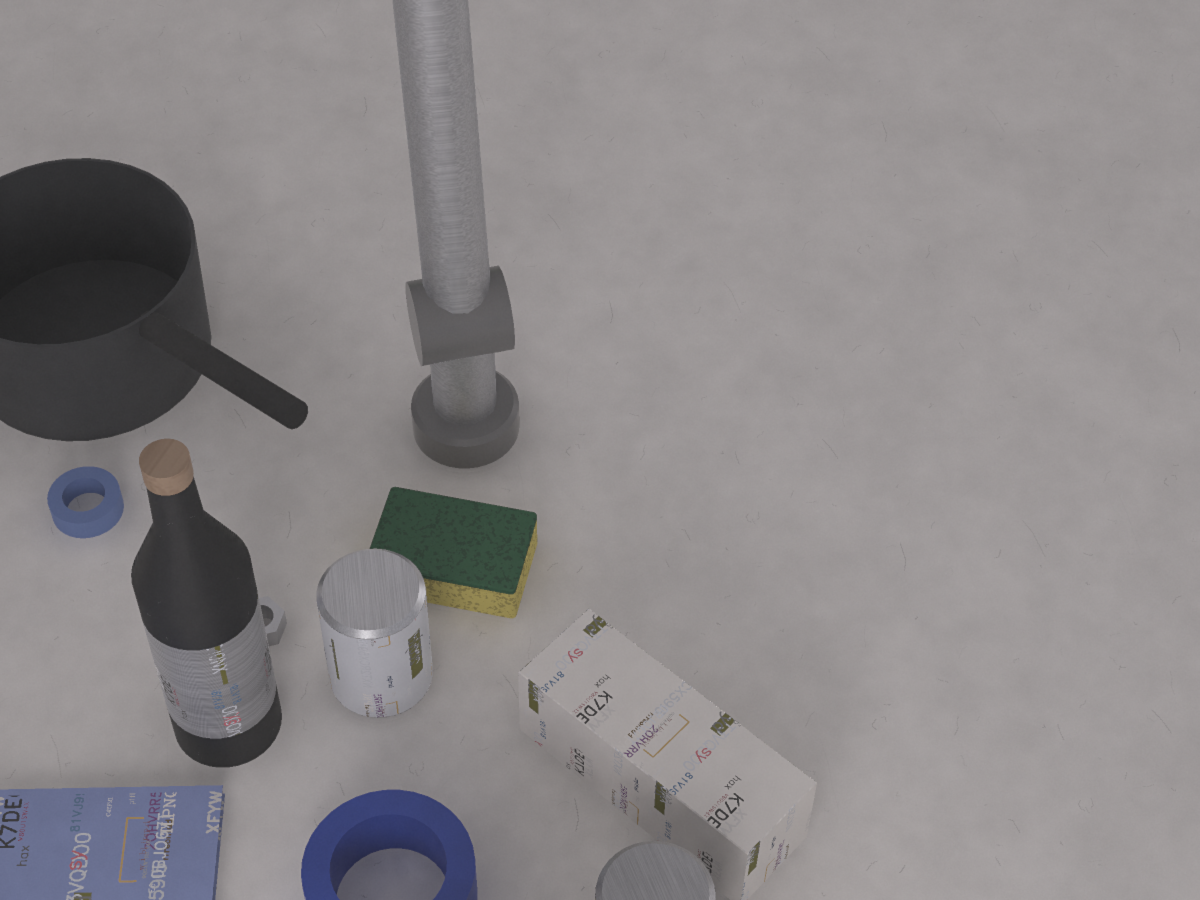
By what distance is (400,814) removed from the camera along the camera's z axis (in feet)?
4.518

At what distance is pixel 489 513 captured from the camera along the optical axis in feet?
5.064

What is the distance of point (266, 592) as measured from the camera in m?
1.543

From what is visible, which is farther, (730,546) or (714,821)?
(730,546)

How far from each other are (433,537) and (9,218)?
17.93 inches

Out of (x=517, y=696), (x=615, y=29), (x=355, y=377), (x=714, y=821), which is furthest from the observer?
(x=615, y=29)

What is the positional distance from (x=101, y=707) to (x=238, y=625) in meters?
0.202

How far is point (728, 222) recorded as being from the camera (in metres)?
1.786

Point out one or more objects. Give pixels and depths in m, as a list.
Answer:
- sponge [461,548]: 1.523 m
- can [375,632]: 1.393 m

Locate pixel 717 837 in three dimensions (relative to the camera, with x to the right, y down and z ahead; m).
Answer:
(0.076, 0.250, 1.348)

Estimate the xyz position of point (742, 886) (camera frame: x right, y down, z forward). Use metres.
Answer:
(0.093, 0.286, 1.367)

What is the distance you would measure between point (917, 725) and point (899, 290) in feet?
1.377

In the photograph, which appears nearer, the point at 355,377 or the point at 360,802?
the point at 360,802

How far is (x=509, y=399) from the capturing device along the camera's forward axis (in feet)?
5.301

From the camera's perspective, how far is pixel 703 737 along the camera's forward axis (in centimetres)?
138.4

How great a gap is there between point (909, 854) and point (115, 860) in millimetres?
535

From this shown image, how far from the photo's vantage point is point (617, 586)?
5.088ft

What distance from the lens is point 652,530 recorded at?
158.3 cm
